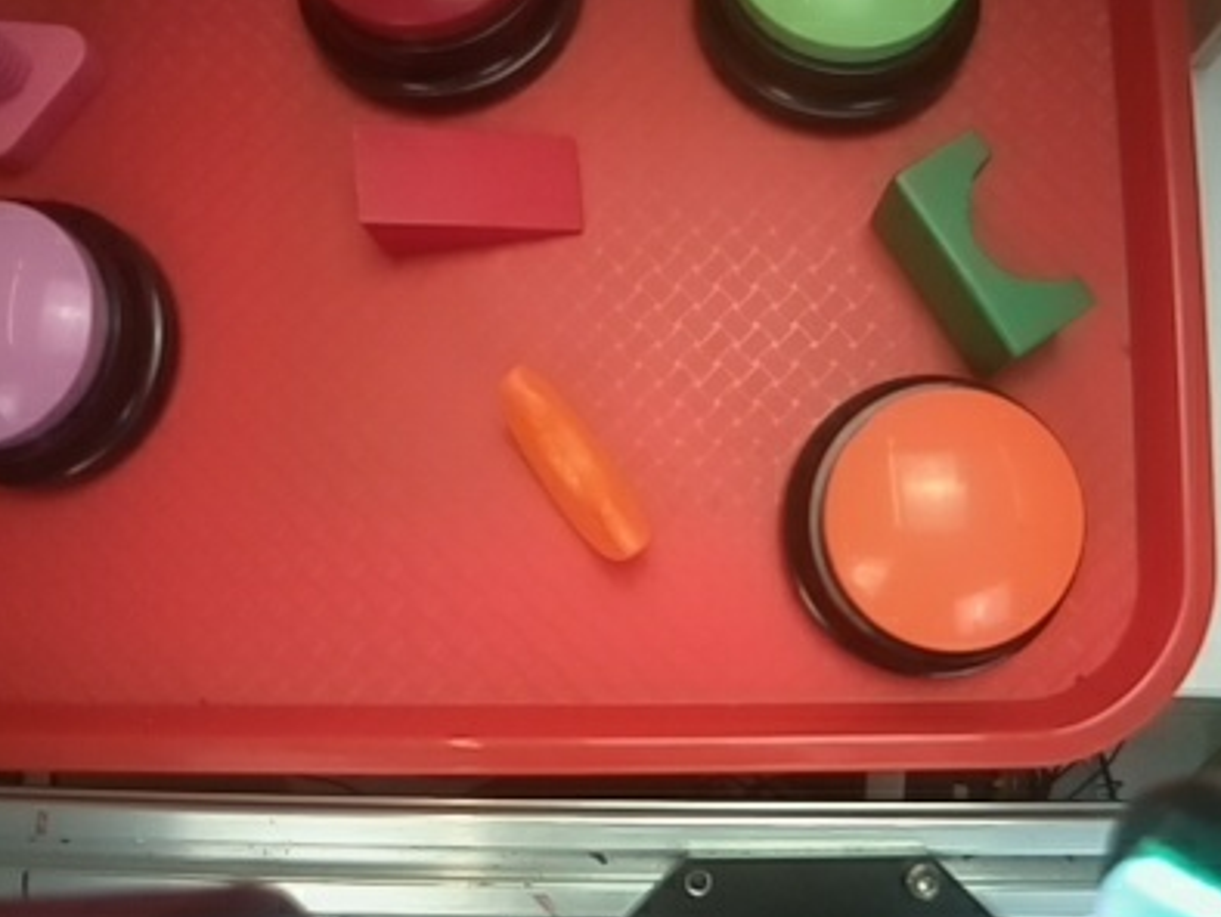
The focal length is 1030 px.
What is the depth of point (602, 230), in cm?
29.6
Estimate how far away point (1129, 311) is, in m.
0.302
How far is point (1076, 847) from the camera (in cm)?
28.3
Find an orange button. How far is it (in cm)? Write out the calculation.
Position in the image: (949, 503)
Edge pixels: (952, 382), (952, 655)
Size in pixels = 655 - 382 = 273 px
True size ≈ 7.2 cm
Depth = focal length × true size / size in pixels = 1030 × 7.2 / 273 = 27.2 cm
